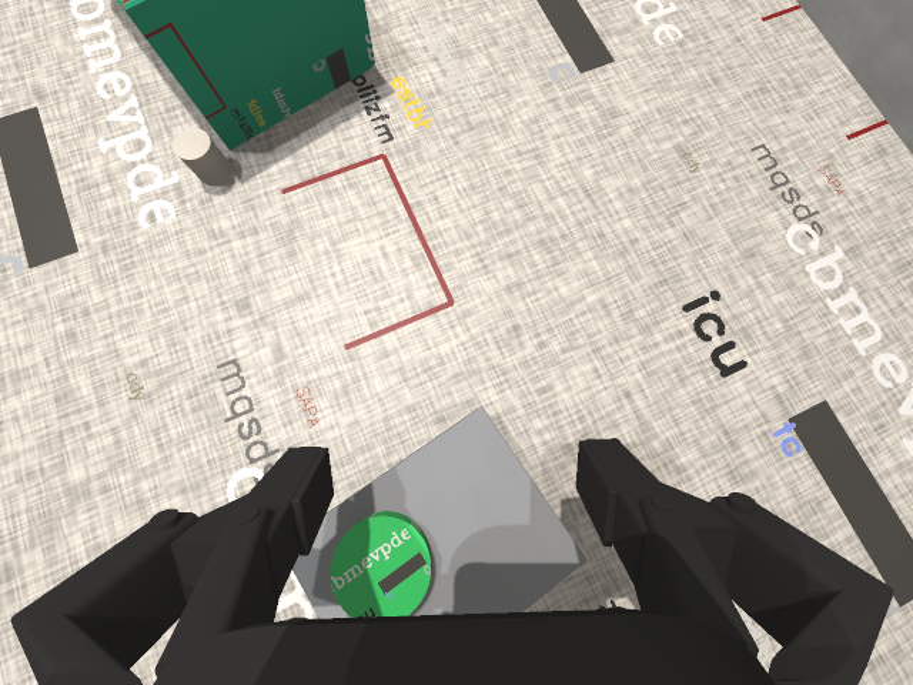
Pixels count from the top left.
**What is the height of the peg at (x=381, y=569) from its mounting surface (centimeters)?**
0.8

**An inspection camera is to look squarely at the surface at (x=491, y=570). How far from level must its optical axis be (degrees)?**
90

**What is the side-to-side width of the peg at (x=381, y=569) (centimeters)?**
3.1

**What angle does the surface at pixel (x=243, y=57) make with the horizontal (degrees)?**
90

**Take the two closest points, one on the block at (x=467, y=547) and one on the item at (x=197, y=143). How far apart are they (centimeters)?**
15.7

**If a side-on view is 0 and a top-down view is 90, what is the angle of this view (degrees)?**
77

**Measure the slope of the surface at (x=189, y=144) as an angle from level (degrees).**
0

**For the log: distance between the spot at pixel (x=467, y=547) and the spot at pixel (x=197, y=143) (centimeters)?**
19.9

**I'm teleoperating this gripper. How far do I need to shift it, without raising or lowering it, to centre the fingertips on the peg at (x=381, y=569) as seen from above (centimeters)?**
3.9

